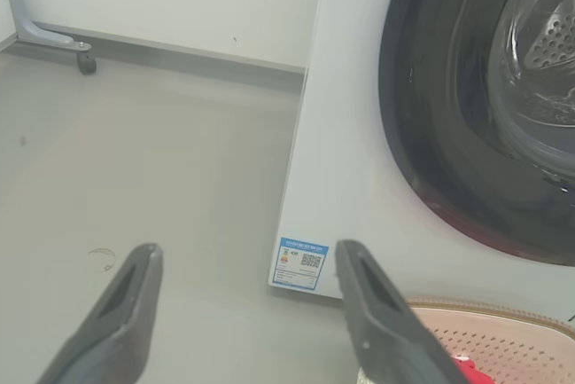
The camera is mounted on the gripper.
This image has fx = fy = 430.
1. Judging by the image, how wide do you think the blue-edged label @ (302, 254) is in millimetres? A rough figure will do. Digits only.
66
